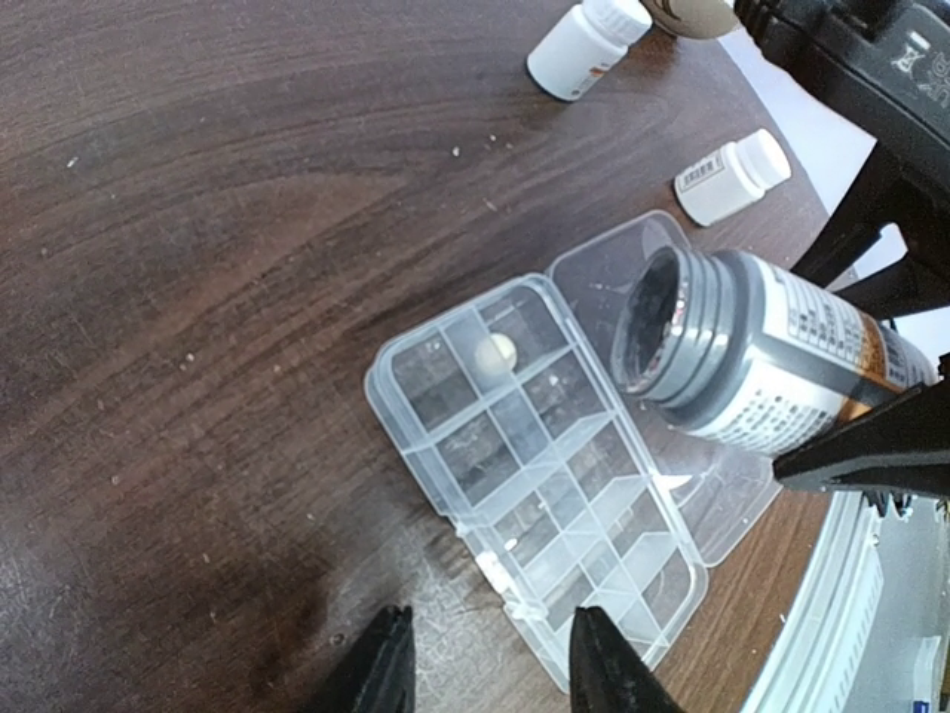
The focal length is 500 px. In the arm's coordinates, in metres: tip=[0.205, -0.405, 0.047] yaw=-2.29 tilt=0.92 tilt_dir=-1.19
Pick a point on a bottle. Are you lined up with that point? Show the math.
Bottle: at (734, 177)
Going straight down, the gripper lands at: (422, 611)
Offset right in the picture ≈ 0.135 m
Offset up in the picture ≈ 0.186 m
Picture right, in the arm's axes = (cos(yaw), sin(yaw)) = (cos(-2.29), sin(-2.29)) = (-0.659, -0.752)
Picture up, in the arm's axes = (-sin(yaw), cos(yaw)) = (0.752, -0.659)
Move = offset right · picture right + offset up · picture up = 0.135 · (-0.659, -0.752) + 0.186 · (0.752, -0.659) = (0.051, -0.224) m
New position = tip + move = (0.205, -0.405) + (0.051, -0.224) = (0.256, -0.629) m
Length of the move = √(0.051² + (-0.224)²) = 0.230 m
Lined up (within 0.02 m)? 0.230 ≥ 0.02, so no
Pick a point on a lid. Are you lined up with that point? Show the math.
Lid: at (720, 486)
Going straight down, the gripper lands at: (422, 611)
Offset right in the picture ≈ 0.137 m
Offset up in the picture ≈ 0.042 m
Picture right, in the arm's axes = (cos(yaw), sin(yaw)) = (cos(-2.29), sin(-2.29)) = (-0.659, -0.752)
Picture up, in the arm's axes = (-sin(yaw), cos(yaw)) = (0.752, -0.659)
Move = offset right · picture right + offset up · picture up = 0.137 · (-0.659, -0.752) + 0.042 · (0.752, -0.659) = (-0.059, -0.131) m
New position = tip + move = (0.205, -0.405) + (-0.059, -0.131) = (0.146, -0.536) m
Length of the move = √((-0.059)² + (-0.131)²) = 0.144 m
Lined up (within 0.02 m)? 0.144 ≥ 0.02, so no
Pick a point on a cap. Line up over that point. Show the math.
Cap: at (763, 159)
Going straight down, the gripper lands at: (422, 611)
Offset right in the picture ≈ 0.139 m
Offset up in the picture ≈ 0.188 m
Picture right, in the arm's axes = (cos(yaw), sin(yaw)) = (cos(-2.29), sin(-2.29)) = (-0.659, -0.752)
Picture up, in the arm's axes = (-sin(yaw), cos(yaw)) = (0.752, -0.659)
Move = offset right · picture right + offset up · picture up = 0.139 · (-0.659, -0.752) + 0.188 · (0.752, -0.659) = (0.050, -0.228) m
New position = tip + move = (0.205, -0.405) + (0.050, -0.228) = (0.255, -0.633) m
Length of the move = √(0.050² + (-0.228)²) = 0.233 m
Lined up already (within 0.02 m)? 0.233 ≥ 0.02, so no
